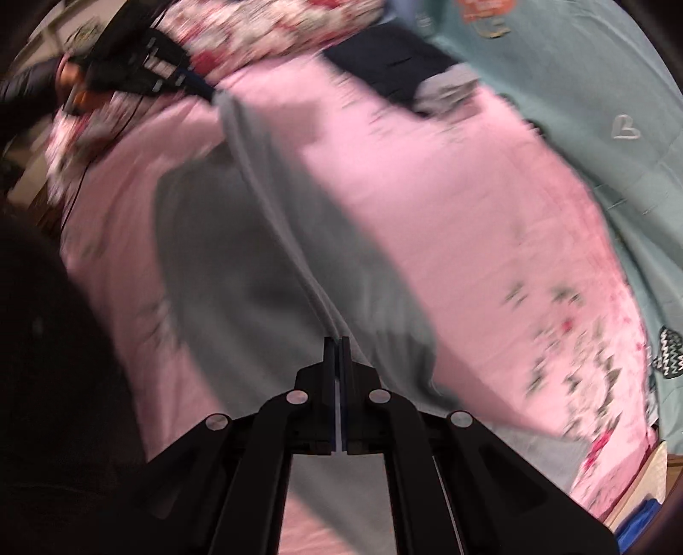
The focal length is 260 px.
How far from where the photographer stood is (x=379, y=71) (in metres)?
0.321

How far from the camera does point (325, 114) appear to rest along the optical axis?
0.344 m

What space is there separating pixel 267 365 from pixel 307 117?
0.343 m

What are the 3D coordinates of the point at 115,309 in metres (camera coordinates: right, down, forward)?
(-0.269, 0.036, 0.234)

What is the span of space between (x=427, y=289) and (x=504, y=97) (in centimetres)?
43.8

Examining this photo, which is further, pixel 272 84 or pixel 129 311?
pixel 272 84

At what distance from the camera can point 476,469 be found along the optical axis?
0.045 m

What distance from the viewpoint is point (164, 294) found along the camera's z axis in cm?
24.9

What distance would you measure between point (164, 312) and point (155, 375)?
0.238 ft

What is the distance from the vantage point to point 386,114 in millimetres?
344

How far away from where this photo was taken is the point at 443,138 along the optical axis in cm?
33.0

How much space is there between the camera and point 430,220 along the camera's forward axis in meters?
0.288

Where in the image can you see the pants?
(255, 265)

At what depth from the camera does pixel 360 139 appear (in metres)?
0.326

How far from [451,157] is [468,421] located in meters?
0.355

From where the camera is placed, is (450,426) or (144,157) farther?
(144,157)

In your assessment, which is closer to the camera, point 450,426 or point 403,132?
point 450,426

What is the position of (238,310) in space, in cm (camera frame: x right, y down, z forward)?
(-9.4, 2.9, 23.8)
